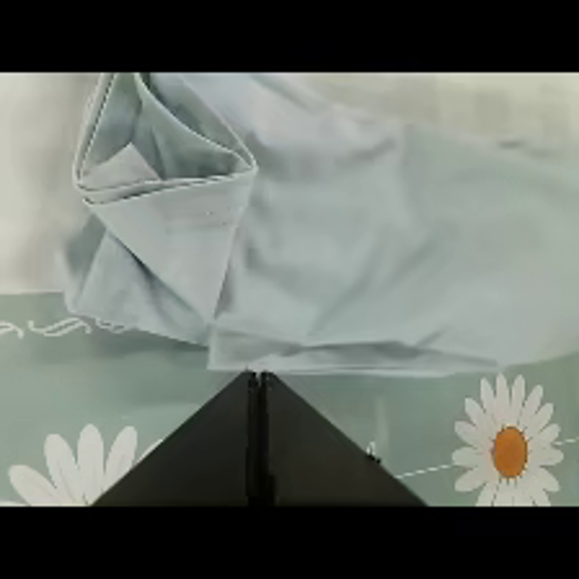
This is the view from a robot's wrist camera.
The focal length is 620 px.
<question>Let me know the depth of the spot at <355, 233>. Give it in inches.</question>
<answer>16.6</answer>
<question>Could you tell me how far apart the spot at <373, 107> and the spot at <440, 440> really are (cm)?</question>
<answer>24.0</answer>
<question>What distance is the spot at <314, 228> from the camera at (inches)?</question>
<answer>16.1</answer>
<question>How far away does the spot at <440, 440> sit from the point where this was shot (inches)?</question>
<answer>17.3</answer>
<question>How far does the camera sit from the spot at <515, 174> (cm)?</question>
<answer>49.2</answer>
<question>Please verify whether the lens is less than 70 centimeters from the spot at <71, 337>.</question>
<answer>yes</answer>
